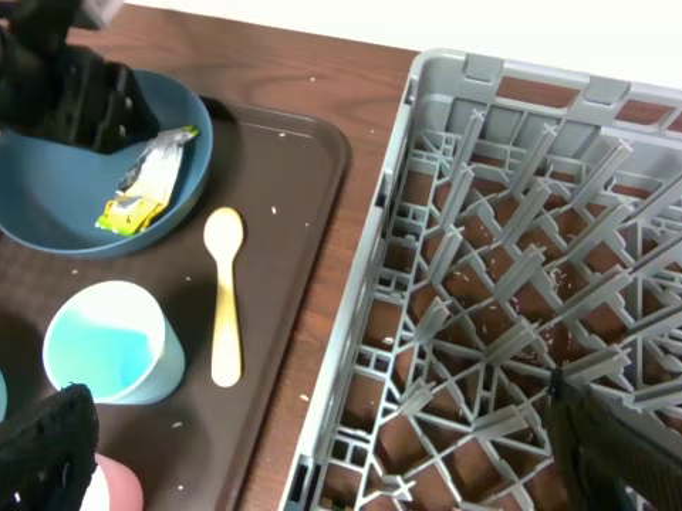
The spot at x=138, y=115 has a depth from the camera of 348 millimeters.
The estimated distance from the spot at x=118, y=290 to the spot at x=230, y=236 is 124 millimeters.
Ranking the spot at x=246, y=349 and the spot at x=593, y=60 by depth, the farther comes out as the spot at x=593, y=60.
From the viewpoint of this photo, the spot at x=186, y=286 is 384 millimeters away.
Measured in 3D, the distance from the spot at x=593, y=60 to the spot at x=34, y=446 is 552 millimeters.
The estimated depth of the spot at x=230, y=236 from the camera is 400 millimeters.
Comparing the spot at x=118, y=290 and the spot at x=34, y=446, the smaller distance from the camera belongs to the spot at x=34, y=446.
